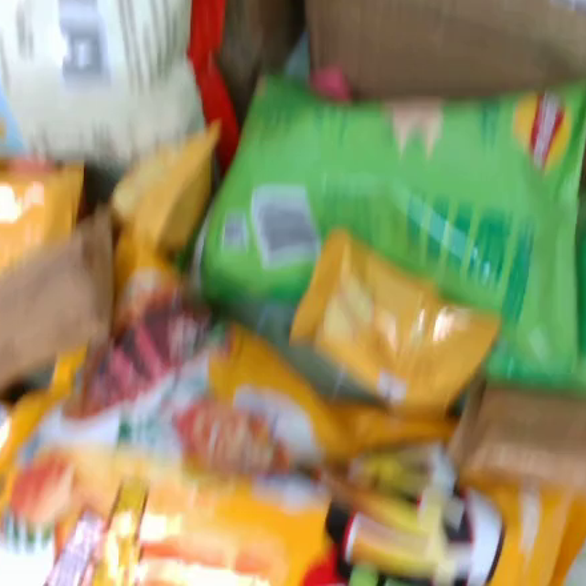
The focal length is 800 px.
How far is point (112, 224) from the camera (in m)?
0.373
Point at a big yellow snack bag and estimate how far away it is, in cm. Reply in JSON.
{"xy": [412, 346], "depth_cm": 35.2}
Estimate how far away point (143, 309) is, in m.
0.328
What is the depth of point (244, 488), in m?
0.280
